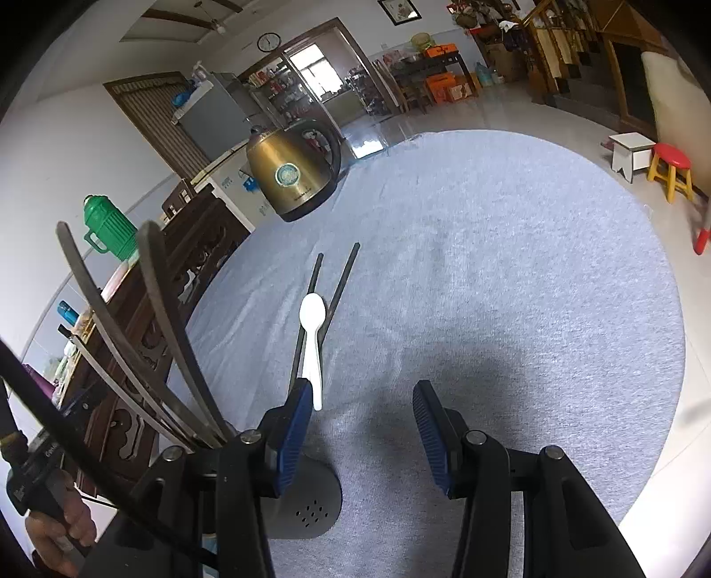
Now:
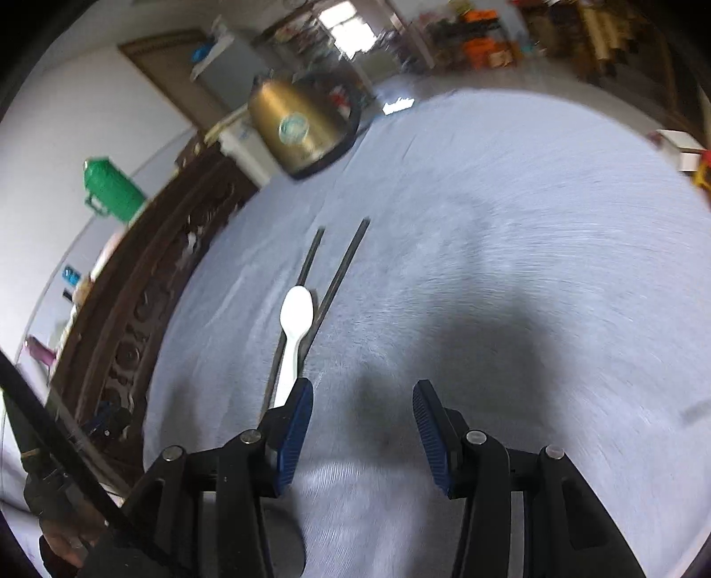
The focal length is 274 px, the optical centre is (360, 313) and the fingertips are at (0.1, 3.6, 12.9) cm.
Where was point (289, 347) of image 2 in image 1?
[310, 336]
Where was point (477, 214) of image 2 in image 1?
[443, 230]
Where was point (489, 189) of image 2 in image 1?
[454, 212]
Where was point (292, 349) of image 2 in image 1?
[312, 337]
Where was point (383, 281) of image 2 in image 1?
[376, 282]
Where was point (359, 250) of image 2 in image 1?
[354, 265]
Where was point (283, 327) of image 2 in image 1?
[302, 323]
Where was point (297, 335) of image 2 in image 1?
[315, 326]
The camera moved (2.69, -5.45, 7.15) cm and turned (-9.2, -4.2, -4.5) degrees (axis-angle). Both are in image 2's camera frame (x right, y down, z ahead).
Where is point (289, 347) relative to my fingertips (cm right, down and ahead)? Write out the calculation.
Same point in image 1: (310, 336)
Lens distortion: small
With the camera's turn undone = (310, 336) rotated by (9.2, 4.2, 4.5) degrees = (331, 289)
Shift in y = 289 - 347 = -58 px
Pixels from centre = 289 - 313 = -24 px
Depth = (focal length * move down - pixels from centre * move ahead) / shift = (274 * (-5.45) - (-24) * 7.15) / (-58) = (-1493.3 - (-171.6)) / (-58) = -1321.7 / (-58) = 22.8 cm
Right of the camera = (x - centre x) * depth / focal length = (289 - 360) * 22.8 / 274 = -5.9 cm
Down from the camera = (y - centre y) * depth / focal length = (347 - 313) * 22.8 / 274 = 2.8 cm
Offset = (right, down, depth) - fingertips = (-5.9, 2.8, 22.8) - (0.1, 3.6, 12.9) = (-6.0, -0.8, 9.9) cm
Is that point where the fingertips would close? no
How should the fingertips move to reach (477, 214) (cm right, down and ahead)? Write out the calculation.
Same point in image 1: (443, 230)
Lens distortion: too large to triangulate
Estimated depth ≈ 21.4 cm
Right of the camera ≈ 10.4 cm
Down from the camera ≈ -8.7 cm
Offset = (right, down, depth) - fingertips = (10.4, -8.7, 21.4) - (0.1, 3.6, 12.9) = (10.3, -12.3, 8.5) cm
Is that point where the fingertips would close? no
